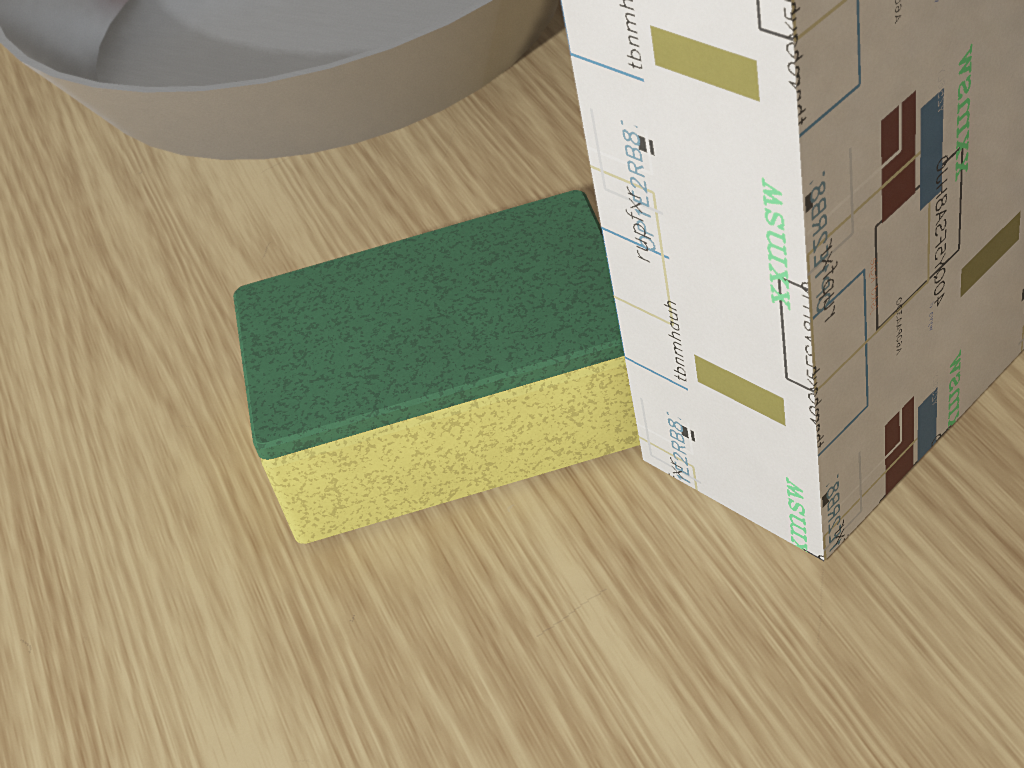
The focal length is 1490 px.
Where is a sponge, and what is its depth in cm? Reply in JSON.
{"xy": [435, 366], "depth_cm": 37.2}
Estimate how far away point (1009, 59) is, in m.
0.319
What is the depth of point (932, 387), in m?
0.360
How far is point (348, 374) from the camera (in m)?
0.375
